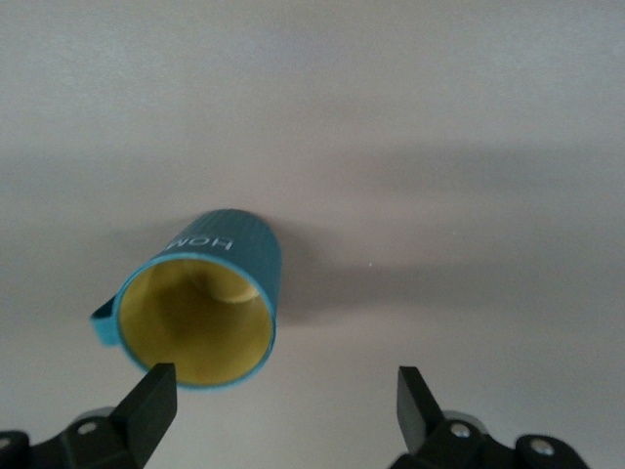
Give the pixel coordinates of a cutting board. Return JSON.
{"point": null}
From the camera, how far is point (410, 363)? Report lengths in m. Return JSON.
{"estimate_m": 0.311}
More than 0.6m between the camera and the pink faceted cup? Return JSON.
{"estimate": null}
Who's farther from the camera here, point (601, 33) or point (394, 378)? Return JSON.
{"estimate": "point (394, 378)"}
